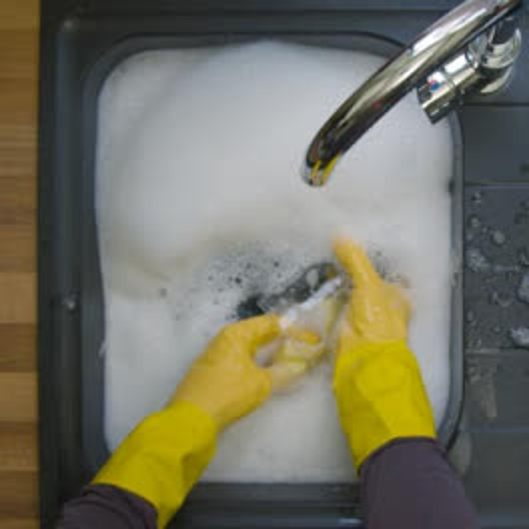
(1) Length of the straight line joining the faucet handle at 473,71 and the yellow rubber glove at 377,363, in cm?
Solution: 28.4 cm
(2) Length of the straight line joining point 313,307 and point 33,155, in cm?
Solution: 31.4 cm
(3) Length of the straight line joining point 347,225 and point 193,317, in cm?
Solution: 17.8 cm
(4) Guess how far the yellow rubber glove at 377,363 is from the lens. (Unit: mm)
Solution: 826 mm
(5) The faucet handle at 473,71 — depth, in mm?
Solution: 715 mm
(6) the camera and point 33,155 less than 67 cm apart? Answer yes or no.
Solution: No
